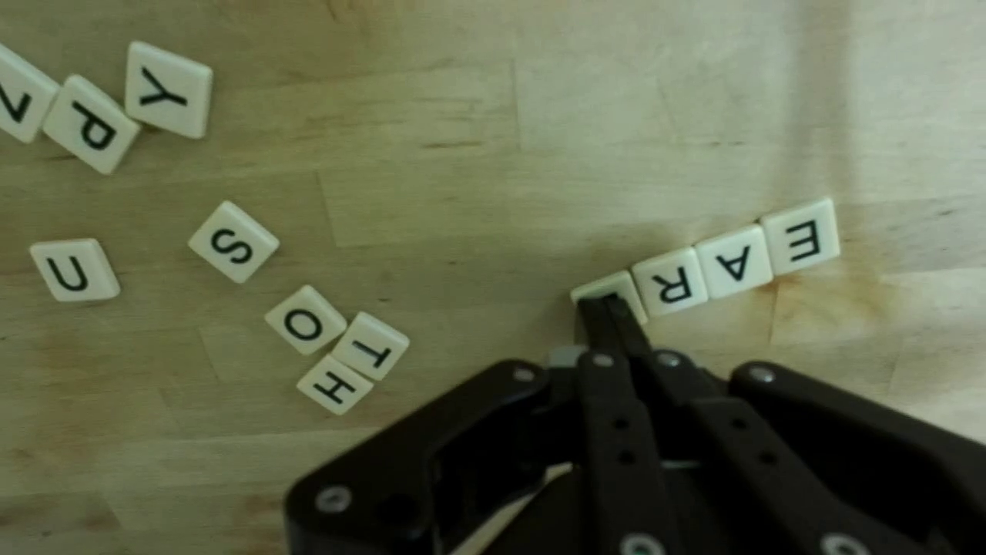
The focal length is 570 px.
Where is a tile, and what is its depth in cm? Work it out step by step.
Position in the image: (169, 82)
Edge pixels: (154, 126), (179, 55)
Apparent size = √((179 - 154)² + (126 - 55)²) = 75 px
Physical size ≈ 1.9 cm
Depth = focal length × physical size / apparent size = 570 × 1.9 / 75 = 14.4 cm
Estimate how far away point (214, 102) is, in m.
0.146
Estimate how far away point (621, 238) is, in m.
0.163
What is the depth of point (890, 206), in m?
0.158
